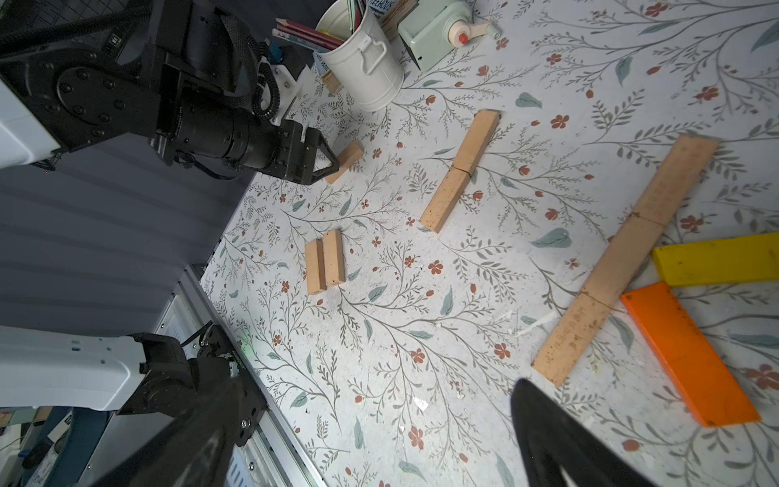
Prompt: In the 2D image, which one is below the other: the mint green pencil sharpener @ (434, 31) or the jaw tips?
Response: the jaw tips

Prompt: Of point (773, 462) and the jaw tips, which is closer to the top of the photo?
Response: the jaw tips

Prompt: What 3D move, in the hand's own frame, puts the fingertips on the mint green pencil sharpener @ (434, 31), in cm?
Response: 7.3 centimetres right; 15.6 centimetres up; 38.1 centimetres forward

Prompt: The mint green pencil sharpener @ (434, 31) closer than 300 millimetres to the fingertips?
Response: no

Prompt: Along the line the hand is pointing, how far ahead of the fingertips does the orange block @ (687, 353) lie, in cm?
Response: 8.0 centimetres

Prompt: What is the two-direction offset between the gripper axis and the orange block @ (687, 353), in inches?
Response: 8.7 inches right; 2.7 inches down

